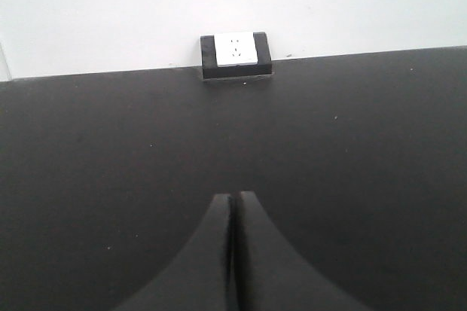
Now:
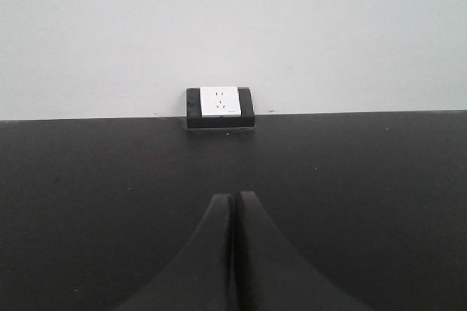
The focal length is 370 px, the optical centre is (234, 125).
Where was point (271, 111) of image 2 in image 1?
[289, 56]
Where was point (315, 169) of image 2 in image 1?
[335, 118]
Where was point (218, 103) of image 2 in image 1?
[234, 51]
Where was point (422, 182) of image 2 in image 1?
[446, 128]
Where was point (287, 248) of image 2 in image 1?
on the gripper
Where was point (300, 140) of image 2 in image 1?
[319, 87]
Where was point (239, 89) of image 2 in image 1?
[255, 34]
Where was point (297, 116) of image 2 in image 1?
[316, 59]
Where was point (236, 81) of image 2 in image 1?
[252, 26]
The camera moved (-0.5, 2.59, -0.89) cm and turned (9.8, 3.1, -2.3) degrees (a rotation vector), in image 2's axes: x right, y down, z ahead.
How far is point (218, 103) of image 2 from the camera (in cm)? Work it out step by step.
Same point in image 1: (234, 51)
Lens distortion: small
Corrected for the turn = (234, 51) rotated by (-9.8, -3.1, 2.3) degrees = (216, 115)
Disparity in y = 115 − 103 = 12 px
Pixels from centre = 115 − 125 = -10 px
Depth = (focal length × move down − pixels from centre × move ahead) / disparity = (370 × 2.59 − (-10) × (-0.89)) / 12 = (958.3 − 8.9) / 12 = 949.4 / 12 = 79.1 cm
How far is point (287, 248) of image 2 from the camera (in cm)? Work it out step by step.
Same point in image 1: it moves with the camera, so can't triangulate
Depth ≈ 8.2 cm
